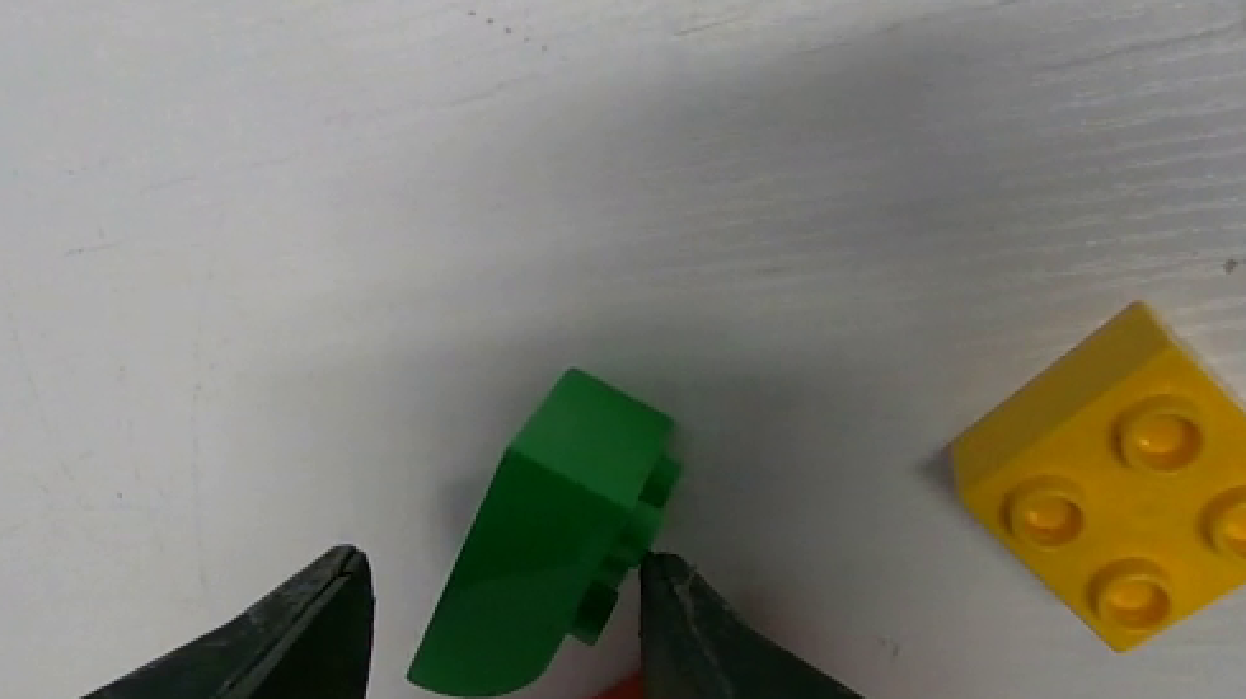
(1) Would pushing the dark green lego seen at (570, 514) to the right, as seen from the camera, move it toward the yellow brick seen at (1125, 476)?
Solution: Yes.
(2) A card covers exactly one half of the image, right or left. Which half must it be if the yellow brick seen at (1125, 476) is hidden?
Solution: Right.
